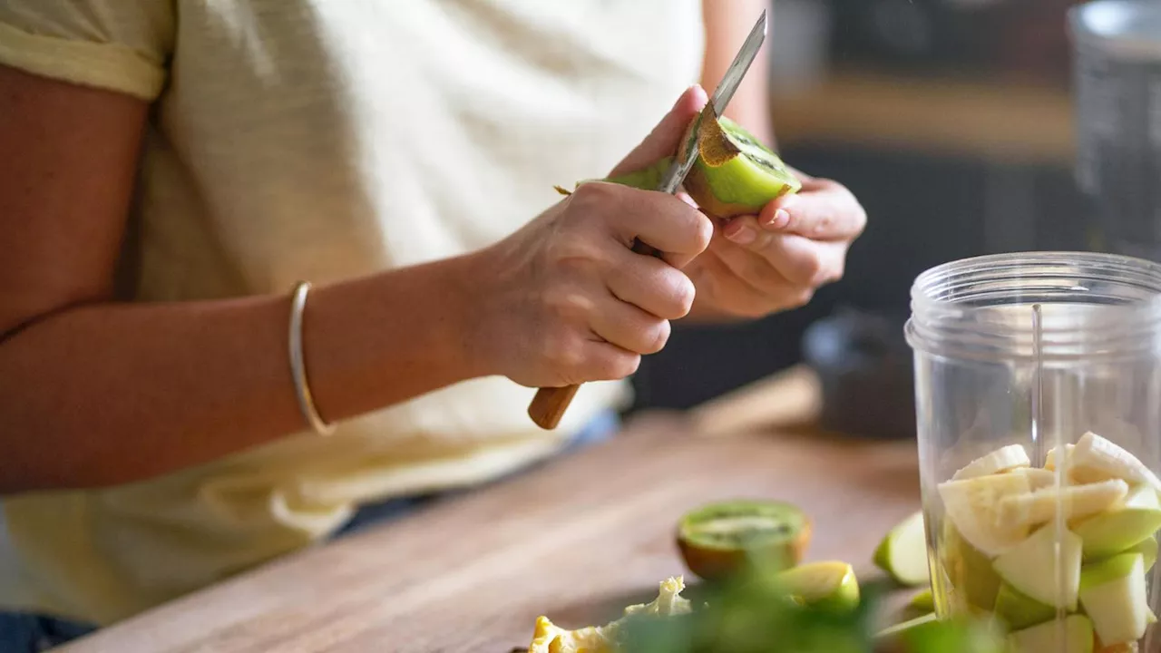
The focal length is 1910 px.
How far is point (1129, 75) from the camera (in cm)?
98.1
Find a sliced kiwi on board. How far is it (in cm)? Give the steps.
Pixel: (742, 536)
Opposite edges: (677, 542), (811, 529)
Apparent span = √((811 − 677)² + (542 − 529)²) = 135 px
True span ≈ 5.6 cm
Depth = focal length × true span / apparent span = 1910 × 5.6 / 135 = 79.2 cm
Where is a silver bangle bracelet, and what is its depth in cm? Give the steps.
Pixel: (301, 363)
Opposite edges: (295, 286), (316, 433)
Apparent span = √((316 − 295)² + (433 − 286)²) = 148 px
True span ≈ 6.0 cm
Depth = focal length × true span / apparent span = 1910 × 6.0 / 148 = 77.4 cm
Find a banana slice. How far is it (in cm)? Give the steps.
Pixel: (1058, 500)
Opposite edges: (996, 515), (1127, 490)
Apparent span = √((1127 − 996)² + (515 − 490)²) = 133 px
True span ≈ 4.5 cm
Depth = focal length × true span / apparent span = 1910 × 4.5 / 133 = 64.6 cm
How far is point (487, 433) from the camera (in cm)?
91.7
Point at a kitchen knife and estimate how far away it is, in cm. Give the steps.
Pixel: (671, 181)
Opposite edges: (539, 425), (765, 14)
Apparent span = √((765 − 539)² + (425 − 14)²) = 469 px
True span ≈ 17.3 cm
Depth = focal length × true span / apparent span = 1910 × 17.3 / 469 = 70.5 cm
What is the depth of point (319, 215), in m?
0.830
